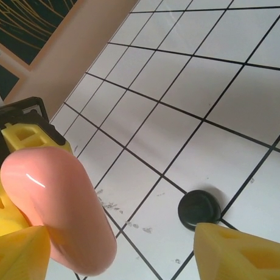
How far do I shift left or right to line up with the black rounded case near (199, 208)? right: 9 cm
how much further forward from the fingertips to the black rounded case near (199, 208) about 15 cm
